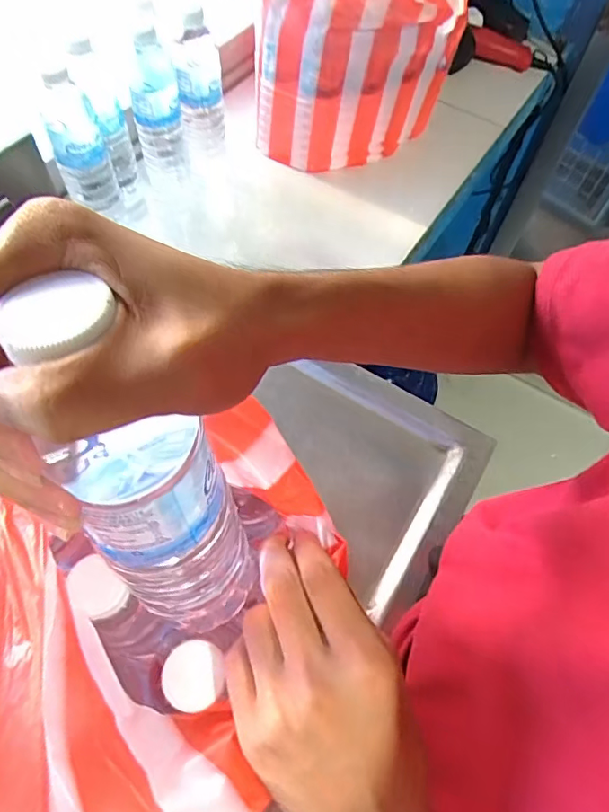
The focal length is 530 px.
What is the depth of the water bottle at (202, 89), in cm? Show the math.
Edges: (189, 2), (211, 157)
Real span ≈ 20.9 cm
Apparent span = √((211 − 189)² + (157 − 2)²) = 157 px
Depth = focal length × real span / apparent span = 530 × 20.9 / 157 = 70.6 cm
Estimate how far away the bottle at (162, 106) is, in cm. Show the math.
Edges: (139, 26), (164, 187)
Real span ≈ 21.2 cm
Apparent span = √((164 − 139)² + (187 − 26)²) = 163 px
Depth = focal length × real span / apparent span = 530 × 21.2 / 163 = 68.9 cm
